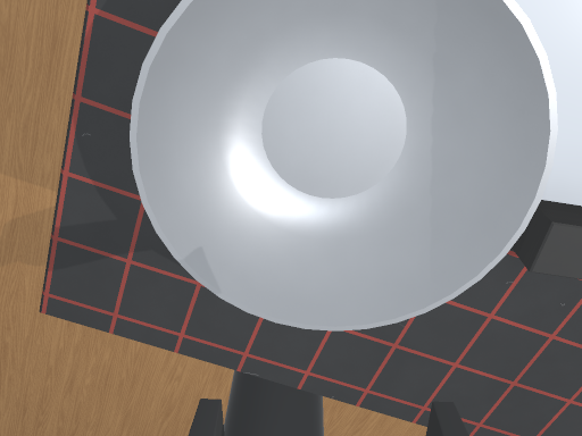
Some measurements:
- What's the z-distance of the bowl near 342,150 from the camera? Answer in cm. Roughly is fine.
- 26 centimetres.
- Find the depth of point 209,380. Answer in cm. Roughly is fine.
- 143 centimetres.
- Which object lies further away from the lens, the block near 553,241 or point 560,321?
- Point 560,321.
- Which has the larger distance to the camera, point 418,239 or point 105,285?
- Point 105,285.
